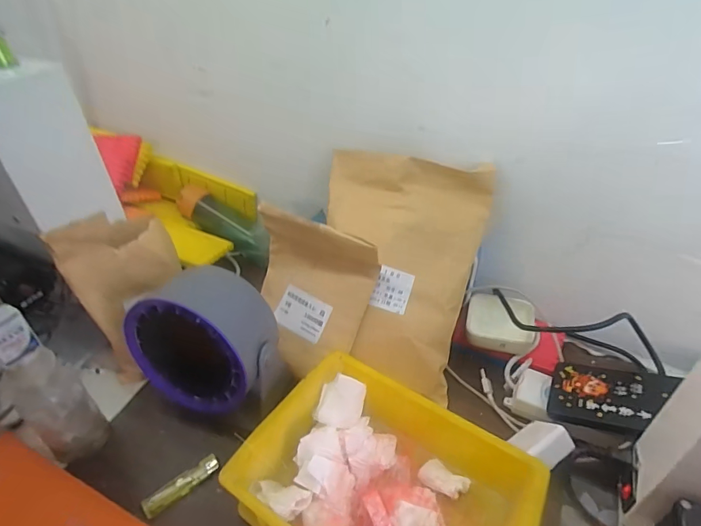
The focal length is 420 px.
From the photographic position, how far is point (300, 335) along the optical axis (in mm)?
491

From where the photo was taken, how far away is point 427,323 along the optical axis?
50.6 cm

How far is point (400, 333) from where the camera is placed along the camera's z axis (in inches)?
19.90

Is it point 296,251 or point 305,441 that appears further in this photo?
point 296,251

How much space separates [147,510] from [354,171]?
0.441m

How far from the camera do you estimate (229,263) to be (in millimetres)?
784

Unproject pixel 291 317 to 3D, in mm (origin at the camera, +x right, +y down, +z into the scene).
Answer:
(-67, 62, 480)

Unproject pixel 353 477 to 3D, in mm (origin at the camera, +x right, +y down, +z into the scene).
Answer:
(3, 215, 426)

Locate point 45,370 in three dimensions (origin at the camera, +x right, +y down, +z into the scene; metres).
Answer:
(-0.301, 0.107, 0.420)

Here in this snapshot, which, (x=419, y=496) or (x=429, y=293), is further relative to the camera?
(x=429, y=293)

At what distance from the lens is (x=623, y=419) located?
42.1 centimetres

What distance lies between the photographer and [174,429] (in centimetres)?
51.7

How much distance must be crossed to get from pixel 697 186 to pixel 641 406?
1.464 feet

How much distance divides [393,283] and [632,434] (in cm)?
28.6

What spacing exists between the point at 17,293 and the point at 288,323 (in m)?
0.362

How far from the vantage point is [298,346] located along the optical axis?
1.610 feet

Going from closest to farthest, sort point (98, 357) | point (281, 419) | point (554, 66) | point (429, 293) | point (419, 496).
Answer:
1. point (419, 496)
2. point (281, 419)
3. point (429, 293)
4. point (98, 357)
5. point (554, 66)

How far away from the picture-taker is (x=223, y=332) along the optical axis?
1.435ft

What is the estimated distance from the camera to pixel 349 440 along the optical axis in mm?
449

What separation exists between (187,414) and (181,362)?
0.095 m

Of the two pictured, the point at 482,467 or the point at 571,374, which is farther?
the point at 571,374

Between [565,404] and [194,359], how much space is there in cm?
40.2

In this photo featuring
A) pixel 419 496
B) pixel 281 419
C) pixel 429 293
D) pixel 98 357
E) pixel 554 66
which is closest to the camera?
pixel 419 496
